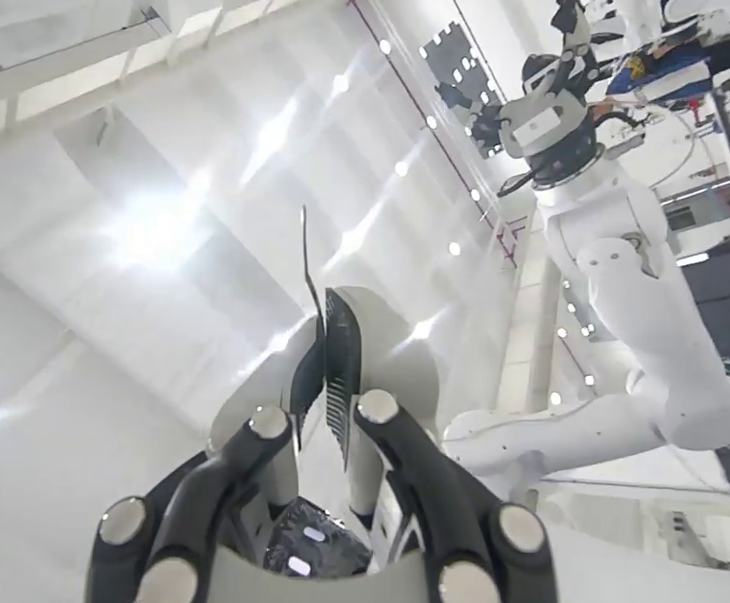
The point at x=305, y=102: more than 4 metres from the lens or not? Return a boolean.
True
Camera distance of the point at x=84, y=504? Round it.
2.4 metres.
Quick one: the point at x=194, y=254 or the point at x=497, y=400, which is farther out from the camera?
The point at x=497, y=400.
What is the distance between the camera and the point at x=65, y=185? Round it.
2.8 metres.
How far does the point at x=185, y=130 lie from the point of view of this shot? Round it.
3.8 metres.
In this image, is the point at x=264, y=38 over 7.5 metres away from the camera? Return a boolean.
False
